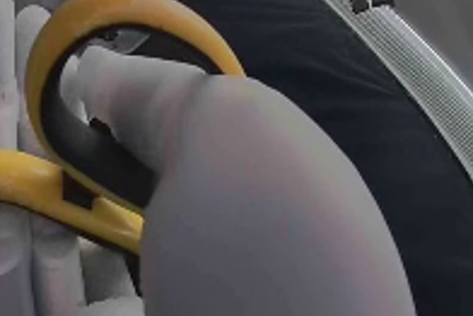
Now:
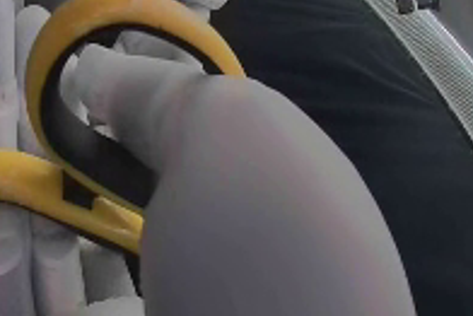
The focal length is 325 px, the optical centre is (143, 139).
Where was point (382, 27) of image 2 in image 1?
[340, 24]
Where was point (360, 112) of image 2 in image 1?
[322, 110]
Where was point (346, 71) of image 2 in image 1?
[305, 71]
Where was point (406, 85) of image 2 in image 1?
[366, 79]
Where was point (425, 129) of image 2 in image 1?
[388, 119]
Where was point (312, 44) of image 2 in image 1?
[271, 48]
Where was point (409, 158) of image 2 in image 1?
[373, 150]
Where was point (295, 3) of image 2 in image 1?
[252, 8]
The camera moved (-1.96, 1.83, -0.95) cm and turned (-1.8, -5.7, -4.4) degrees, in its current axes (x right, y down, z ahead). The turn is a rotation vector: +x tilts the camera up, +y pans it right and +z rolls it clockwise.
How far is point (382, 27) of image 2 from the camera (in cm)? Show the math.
Match in image 1: (340, 24)
Lens distortion: too large to triangulate
Depth ≈ 143.3 cm
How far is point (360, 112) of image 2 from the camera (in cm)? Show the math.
Match in image 1: (322, 110)
Lens distortion: too large to triangulate
Depth ≈ 113.0 cm
